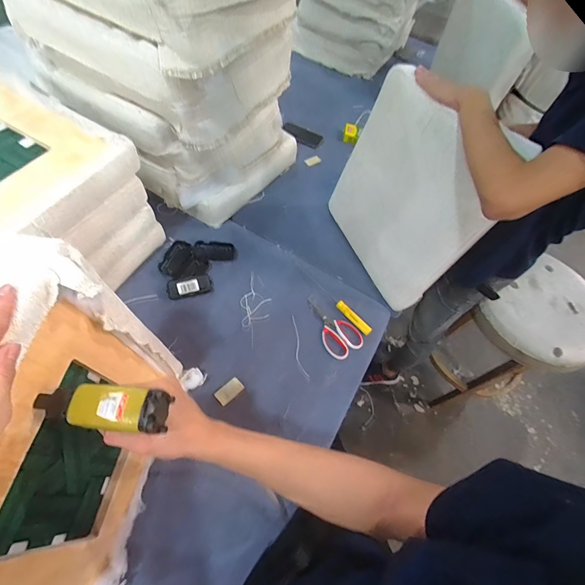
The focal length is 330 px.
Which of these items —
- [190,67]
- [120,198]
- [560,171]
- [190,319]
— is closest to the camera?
[560,171]

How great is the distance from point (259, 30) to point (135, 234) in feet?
1.77

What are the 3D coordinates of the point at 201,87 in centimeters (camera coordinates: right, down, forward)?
(-17.6, -39.6, 63.3)

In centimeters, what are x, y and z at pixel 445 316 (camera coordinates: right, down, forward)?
(48.2, 7.6, 102.8)

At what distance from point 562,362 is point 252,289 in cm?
95.3

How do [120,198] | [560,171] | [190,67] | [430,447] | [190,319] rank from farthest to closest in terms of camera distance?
[430,447] > [190,319] > [120,198] > [190,67] > [560,171]

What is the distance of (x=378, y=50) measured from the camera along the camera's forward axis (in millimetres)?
1709

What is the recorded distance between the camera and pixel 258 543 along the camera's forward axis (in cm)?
61.1

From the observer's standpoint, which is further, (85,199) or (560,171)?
(85,199)

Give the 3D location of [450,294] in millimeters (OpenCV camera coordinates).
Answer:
(460, 7, 954)

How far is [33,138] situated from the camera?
0.65 meters

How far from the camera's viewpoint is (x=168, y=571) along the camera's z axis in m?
0.57

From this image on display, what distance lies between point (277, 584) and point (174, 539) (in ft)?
0.83

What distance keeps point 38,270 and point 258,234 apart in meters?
0.73

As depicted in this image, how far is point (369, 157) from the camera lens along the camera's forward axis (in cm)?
87.0

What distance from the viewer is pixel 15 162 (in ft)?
2.00

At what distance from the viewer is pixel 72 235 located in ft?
2.08

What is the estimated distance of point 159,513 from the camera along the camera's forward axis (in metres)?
0.59

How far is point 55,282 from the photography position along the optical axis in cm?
34.9

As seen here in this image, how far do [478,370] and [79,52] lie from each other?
6.426ft

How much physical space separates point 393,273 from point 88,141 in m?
0.75

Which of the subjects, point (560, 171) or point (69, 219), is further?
point (69, 219)

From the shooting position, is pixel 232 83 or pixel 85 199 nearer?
pixel 85 199
